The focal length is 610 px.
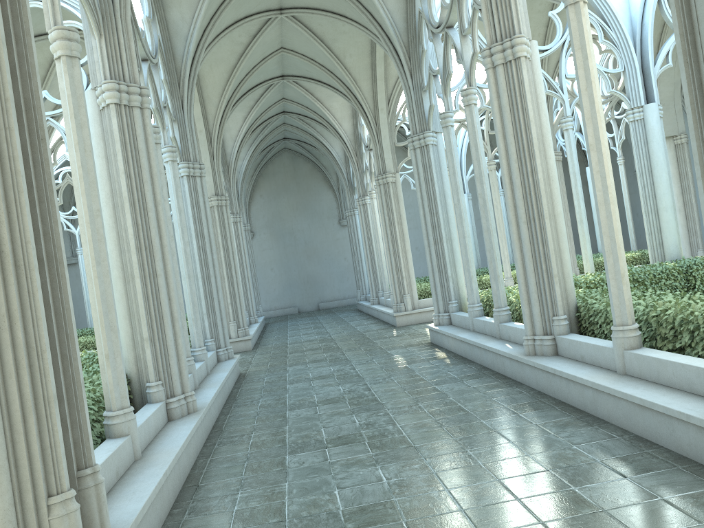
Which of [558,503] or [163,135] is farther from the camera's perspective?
[163,135]

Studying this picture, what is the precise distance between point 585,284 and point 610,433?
6.33 meters

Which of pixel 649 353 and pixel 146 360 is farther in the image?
pixel 146 360

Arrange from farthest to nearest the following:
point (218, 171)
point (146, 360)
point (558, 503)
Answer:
point (218, 171)
point (146, 360)
point (558, 503)

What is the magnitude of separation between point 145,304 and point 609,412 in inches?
186

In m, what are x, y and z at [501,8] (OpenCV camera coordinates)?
(1.77, -3.02, 7.21)

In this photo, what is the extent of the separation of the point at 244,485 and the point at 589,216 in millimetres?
28523

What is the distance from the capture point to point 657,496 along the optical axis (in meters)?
3.82

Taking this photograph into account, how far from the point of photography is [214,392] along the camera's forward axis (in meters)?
7.98

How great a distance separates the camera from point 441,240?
11634mm

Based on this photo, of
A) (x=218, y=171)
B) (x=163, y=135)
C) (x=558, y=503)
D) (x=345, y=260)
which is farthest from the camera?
(x=345, y=260)

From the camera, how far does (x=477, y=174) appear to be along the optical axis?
8.97m

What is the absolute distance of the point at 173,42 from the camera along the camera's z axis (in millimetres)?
11005

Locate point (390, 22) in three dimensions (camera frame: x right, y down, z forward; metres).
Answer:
(0.73, -4.53, 11.42)

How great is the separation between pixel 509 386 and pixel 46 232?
18.5 ft

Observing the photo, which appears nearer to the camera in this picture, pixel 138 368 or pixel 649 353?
pixel 649 353

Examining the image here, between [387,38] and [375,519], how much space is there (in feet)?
32.4

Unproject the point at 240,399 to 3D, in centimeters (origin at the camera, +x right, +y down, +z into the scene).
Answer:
(-167, 203, 911)

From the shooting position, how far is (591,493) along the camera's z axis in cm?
400

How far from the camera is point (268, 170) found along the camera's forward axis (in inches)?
1132

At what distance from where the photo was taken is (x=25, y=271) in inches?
119

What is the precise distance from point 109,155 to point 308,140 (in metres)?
18.5

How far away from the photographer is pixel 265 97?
19.1 metres
